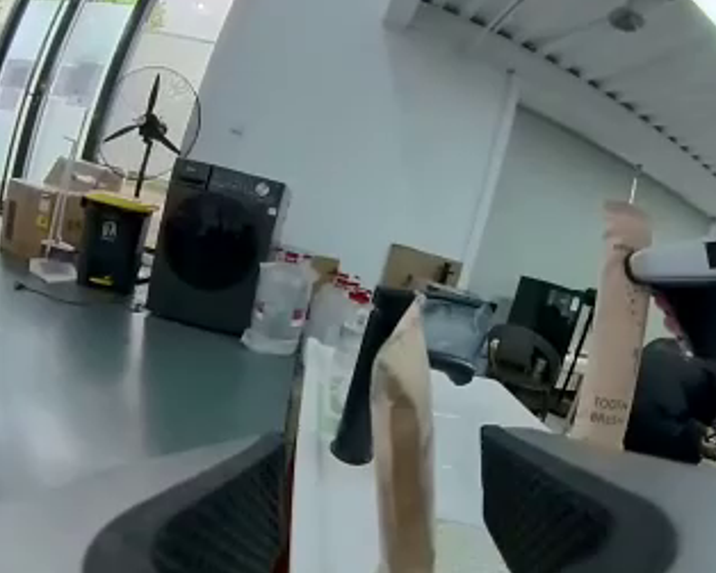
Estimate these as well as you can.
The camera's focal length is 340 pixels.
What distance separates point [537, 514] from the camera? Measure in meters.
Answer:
About 0.079 m
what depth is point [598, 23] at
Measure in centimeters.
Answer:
About 167.1 cm
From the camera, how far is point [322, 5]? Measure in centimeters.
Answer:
About 214.7 cm
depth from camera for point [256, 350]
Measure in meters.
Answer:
About 1.685 m
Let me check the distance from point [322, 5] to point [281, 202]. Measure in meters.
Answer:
About 1.749 m
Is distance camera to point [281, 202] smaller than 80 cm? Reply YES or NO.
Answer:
NO
